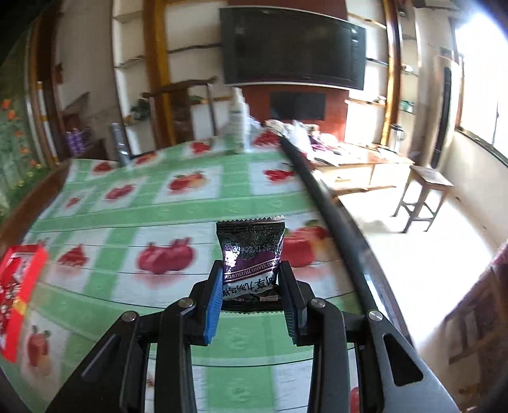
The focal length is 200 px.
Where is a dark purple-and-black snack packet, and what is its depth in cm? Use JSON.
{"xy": [251, 244], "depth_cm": 11.8}
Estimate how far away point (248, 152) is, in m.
0.500
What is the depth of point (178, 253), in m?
0.243
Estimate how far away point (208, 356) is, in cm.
14.1
